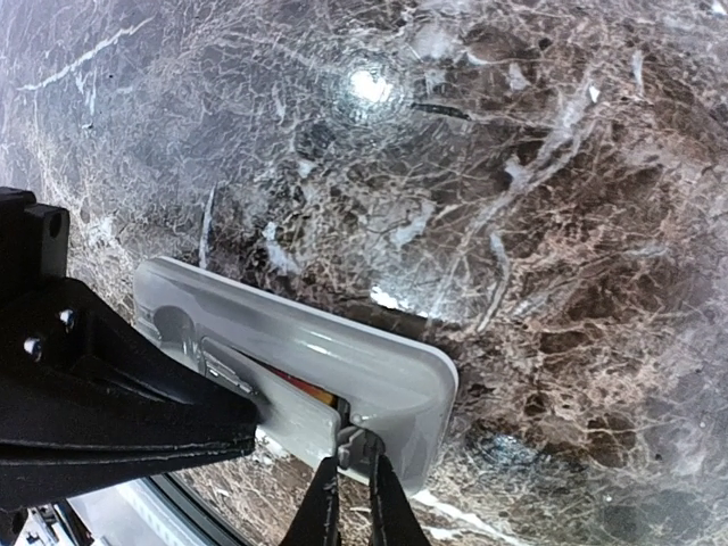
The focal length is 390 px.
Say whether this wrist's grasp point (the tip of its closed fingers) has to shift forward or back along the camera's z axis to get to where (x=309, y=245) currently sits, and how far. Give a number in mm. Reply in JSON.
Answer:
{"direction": "forward", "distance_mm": 25}

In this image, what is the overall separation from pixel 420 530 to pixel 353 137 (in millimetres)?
97

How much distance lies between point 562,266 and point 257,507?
0.17m

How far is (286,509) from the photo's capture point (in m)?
0.15

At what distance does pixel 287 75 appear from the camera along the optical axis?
110 mm

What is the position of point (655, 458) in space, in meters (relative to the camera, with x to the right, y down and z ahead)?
(0.085, 0.052, 0.078)

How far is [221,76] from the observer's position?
12.3 centimetres

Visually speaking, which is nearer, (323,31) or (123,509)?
(323,31)

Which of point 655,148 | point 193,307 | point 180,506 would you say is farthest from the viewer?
point 180,506

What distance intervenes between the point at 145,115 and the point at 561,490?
0.21 metres

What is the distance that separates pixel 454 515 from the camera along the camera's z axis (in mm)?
113

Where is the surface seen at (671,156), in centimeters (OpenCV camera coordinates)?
(7.3, -2.7, 6.6)

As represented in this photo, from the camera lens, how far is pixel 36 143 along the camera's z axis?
23.2 centimetres

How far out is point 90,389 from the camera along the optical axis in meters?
0.07

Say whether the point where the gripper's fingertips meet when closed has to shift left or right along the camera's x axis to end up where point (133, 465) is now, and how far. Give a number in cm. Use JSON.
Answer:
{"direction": "left", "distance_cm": 5.6}

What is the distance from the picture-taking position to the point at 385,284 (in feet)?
0.36

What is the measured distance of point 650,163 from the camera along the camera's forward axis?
0.226ft

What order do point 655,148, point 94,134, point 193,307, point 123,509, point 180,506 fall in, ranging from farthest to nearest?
point 123,509, point 180,506, point 94,134, point 193,307, point 655,148

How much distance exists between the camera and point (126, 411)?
3.03 inches

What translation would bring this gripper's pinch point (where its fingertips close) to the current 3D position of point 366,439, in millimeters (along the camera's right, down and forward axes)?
(3, -8, 3)

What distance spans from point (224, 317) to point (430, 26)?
0.338 ft

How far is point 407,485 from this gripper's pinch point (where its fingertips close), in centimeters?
1.9

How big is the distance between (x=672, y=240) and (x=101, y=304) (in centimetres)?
16.2

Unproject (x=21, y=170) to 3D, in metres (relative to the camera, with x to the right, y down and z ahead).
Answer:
(-0.313, -0.098, 0.265)

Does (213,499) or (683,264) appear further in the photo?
(213,499)

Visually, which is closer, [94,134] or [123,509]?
[94,134]

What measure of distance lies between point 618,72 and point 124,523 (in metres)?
0.50
